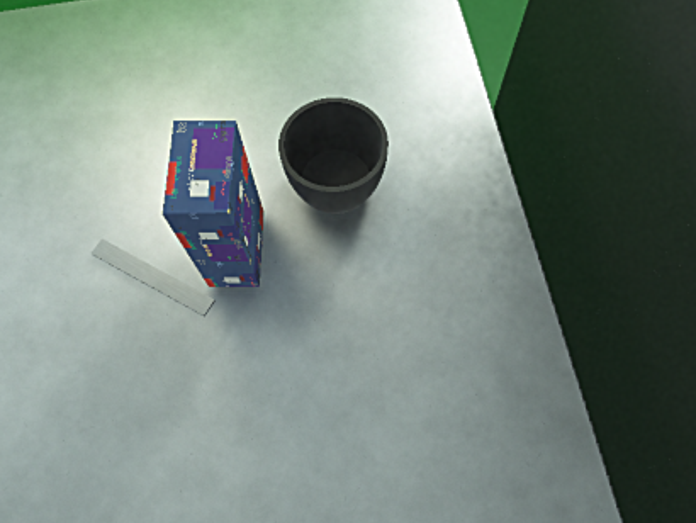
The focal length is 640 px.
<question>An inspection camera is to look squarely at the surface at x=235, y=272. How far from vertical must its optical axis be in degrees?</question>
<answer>90°.</answer>
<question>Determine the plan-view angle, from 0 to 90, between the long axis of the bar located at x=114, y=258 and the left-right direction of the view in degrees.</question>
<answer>29°.</answer>
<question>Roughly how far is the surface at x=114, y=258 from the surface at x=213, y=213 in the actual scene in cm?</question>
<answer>20.2 cm.</answer>
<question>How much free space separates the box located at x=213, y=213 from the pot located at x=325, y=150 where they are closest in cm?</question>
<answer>2.9 cm.</answer>
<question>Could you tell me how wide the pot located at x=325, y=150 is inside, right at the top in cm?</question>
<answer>9.1 cm.</answer>
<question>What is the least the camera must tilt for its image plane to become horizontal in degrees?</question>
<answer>22°.</answer>
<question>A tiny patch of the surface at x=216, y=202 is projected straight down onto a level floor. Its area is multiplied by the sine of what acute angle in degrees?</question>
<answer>90°.</answer>
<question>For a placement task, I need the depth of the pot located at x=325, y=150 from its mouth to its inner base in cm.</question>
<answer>6.5 cm.</answer>
